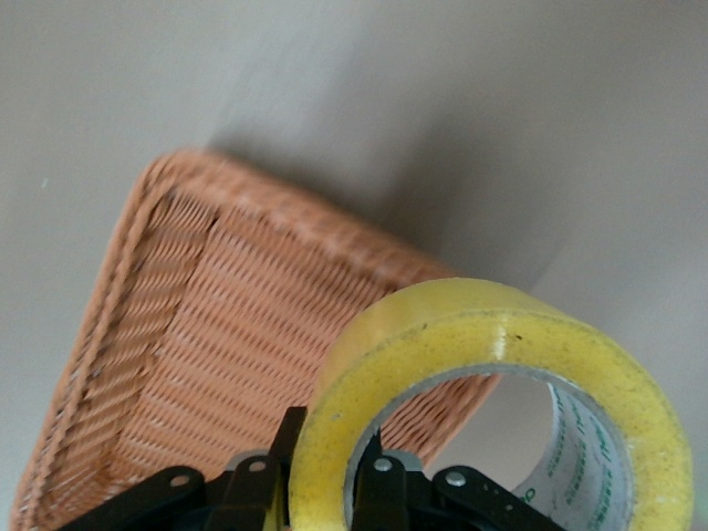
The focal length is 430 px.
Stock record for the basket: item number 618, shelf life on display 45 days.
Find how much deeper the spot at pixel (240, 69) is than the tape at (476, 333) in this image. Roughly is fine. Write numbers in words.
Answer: Six inches
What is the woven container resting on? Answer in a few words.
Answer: A plain grey surface
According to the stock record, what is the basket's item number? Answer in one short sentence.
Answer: The basket's item number is 618.
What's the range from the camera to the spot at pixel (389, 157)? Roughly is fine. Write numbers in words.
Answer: Eleven inches
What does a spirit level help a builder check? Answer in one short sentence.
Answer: It helps check whether a surface is perfectly horizontal or vertical.
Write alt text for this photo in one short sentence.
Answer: A black gripper holds a roll of yellow tape beside an orange-pink woven basket.
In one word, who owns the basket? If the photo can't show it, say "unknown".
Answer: Unknown
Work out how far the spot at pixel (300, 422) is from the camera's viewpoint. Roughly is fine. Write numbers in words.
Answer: Six inches
